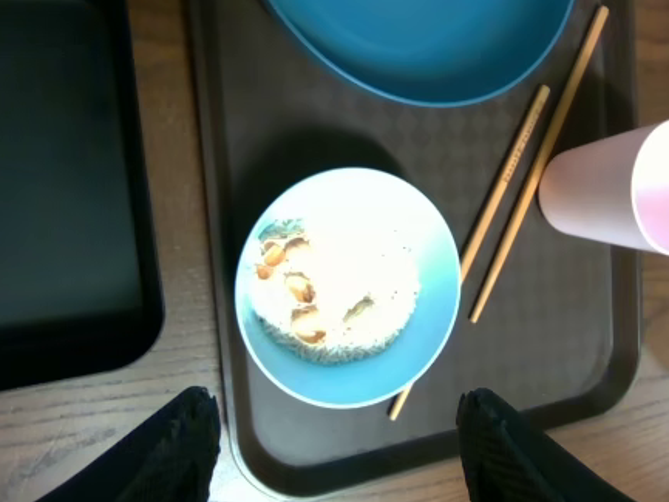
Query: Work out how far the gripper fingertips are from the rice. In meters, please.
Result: 0.185 m
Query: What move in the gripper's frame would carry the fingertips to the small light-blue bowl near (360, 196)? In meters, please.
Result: right: 0.013 m, down: 0.025 m, forward: 0.178 m
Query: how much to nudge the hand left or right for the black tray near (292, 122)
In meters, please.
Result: left: 0.024 m
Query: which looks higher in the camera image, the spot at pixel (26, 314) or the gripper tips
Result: the spot at pixel (26, 314)
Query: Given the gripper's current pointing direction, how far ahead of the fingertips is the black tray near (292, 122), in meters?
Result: 0.211 m
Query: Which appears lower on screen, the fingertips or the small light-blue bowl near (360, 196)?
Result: the fingertips
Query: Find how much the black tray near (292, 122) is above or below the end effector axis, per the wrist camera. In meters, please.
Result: up: 0.007 m
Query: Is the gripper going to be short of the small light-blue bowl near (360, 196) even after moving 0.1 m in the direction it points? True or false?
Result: true
